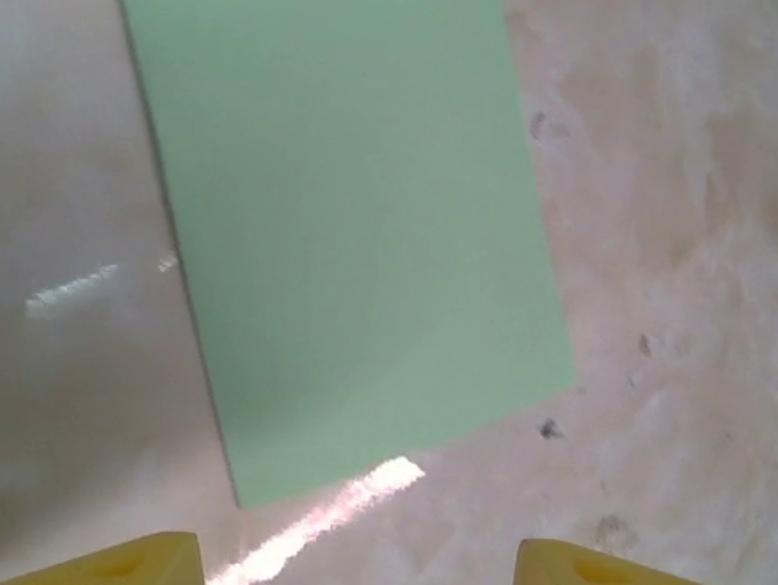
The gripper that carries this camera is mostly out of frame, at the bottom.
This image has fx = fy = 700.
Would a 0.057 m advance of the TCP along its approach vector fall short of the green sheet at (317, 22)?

yes

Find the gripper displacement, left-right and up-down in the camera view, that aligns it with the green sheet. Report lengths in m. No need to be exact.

left by 0.01 m, up by 0.06 m

